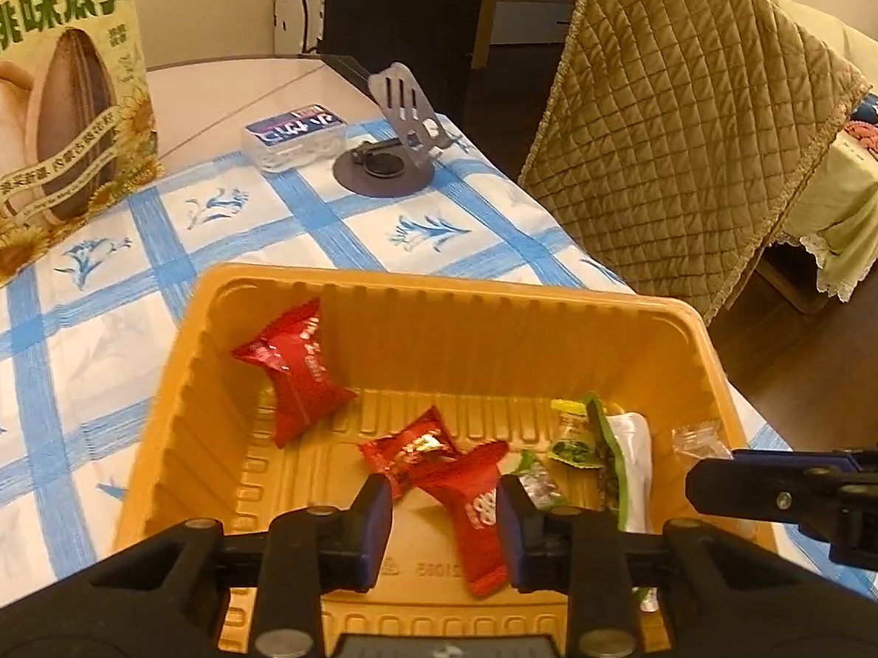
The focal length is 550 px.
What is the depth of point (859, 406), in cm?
140.6
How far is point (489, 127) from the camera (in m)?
2.198
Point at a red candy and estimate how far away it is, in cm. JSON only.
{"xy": [286, 347], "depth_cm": 26.0}
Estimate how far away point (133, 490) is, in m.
0.187
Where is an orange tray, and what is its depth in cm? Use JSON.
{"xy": [491, 353], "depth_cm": 30.2}
